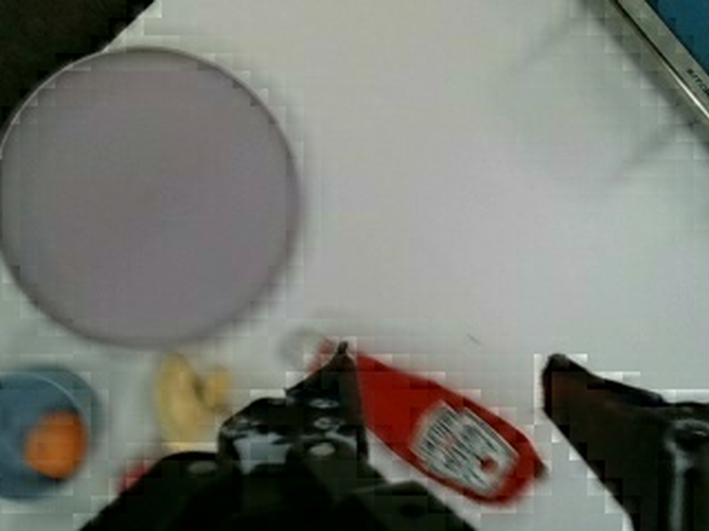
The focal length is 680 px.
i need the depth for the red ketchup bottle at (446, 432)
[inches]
22.6 inches.

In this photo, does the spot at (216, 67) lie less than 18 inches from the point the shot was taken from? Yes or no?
No.

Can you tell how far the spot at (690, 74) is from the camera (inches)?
23.1 inches.

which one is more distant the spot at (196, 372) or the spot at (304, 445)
The spot at (196, 372).

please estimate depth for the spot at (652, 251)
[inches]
23.9 inches.

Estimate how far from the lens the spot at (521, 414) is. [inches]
23.5 inches.

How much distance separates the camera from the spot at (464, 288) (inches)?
23.6 inches.

